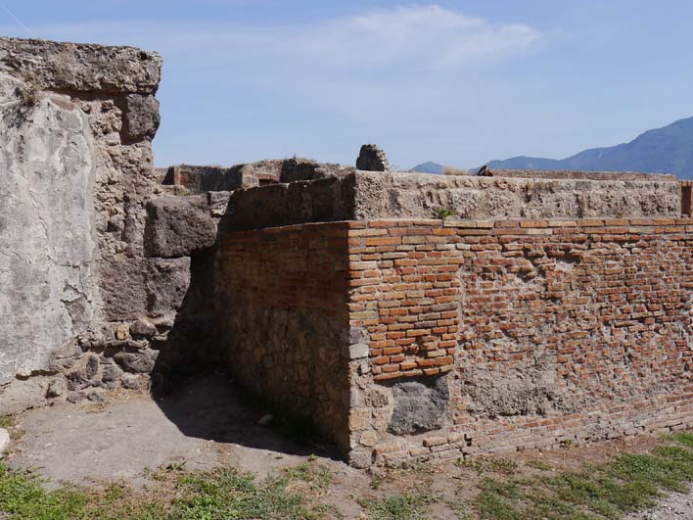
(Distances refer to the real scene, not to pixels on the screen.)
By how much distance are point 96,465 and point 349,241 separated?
2.25 m

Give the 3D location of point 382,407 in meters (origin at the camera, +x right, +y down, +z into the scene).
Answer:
(0.23, 0.98, 4.87)

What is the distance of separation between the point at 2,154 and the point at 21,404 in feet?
6.38

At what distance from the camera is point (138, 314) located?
6.14 meters

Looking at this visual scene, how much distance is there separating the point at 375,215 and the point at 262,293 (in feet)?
4.44

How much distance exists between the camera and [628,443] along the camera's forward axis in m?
5.95

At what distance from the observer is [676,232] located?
6.29m

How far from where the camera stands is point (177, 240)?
623 centimetres

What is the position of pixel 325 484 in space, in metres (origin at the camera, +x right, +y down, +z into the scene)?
(-0.13, 1.40, 4.55)

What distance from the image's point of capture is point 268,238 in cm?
565

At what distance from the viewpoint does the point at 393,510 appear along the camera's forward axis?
4.29 m

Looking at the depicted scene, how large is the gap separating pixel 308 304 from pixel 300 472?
1.16 meters

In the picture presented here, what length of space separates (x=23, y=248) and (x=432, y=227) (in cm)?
310

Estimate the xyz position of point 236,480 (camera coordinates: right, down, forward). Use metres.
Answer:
(-0.69, 1.39, 4.54)

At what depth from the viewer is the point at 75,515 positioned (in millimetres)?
4002

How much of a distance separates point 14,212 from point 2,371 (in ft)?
4.04

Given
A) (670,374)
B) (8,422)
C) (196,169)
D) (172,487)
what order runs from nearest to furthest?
1. (172,487)
2. (8,422)
3. (670,374)
4. (196,169)

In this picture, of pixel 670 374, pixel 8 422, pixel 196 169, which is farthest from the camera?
pixel 196 169

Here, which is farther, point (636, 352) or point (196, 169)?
point (196, 169)

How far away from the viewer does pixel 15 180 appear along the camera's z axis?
17.9 ft

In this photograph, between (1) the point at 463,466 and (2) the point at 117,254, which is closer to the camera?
(1) the point at 463,466

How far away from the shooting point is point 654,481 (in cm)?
519
